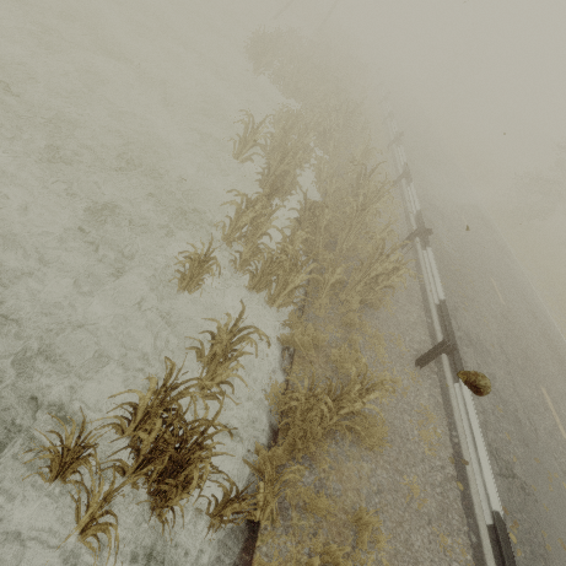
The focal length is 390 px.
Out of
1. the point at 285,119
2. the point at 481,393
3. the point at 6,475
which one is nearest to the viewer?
the point at 481,393

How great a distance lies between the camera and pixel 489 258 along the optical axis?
16.8 meters

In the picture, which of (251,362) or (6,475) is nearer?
(6,475)

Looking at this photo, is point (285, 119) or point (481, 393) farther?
point (285, 119)

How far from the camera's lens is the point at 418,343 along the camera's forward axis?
968cm

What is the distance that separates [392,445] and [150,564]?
4.18m

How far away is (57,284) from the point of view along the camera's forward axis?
6.04 m

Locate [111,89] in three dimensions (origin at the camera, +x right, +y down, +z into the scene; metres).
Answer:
(-4.92, -5.58, 10.72)

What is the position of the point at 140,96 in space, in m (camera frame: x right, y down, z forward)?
(-4.31, -5.69, 11.38)

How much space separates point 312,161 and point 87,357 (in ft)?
39.6

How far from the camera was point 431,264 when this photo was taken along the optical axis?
11.2 m

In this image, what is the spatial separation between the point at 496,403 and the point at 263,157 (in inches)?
358

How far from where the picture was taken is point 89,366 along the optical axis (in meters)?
5.54

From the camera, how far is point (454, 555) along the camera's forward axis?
632 centimetres

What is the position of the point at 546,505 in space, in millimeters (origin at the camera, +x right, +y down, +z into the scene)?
(5028, 4176, 7963)

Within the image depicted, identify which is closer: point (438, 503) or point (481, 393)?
point (481, 393)

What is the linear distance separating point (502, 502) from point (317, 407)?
4.42 meters

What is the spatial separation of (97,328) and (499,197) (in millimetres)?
30832

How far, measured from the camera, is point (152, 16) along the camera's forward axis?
16374 mm

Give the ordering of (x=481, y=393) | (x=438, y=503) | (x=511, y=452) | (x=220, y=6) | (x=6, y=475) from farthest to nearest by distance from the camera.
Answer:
1. (x=220, y=6)
2. (x=511, y=452)
3. (x=438, y=503)
4. (x=6, y=475)
5. (x=481, y=393)
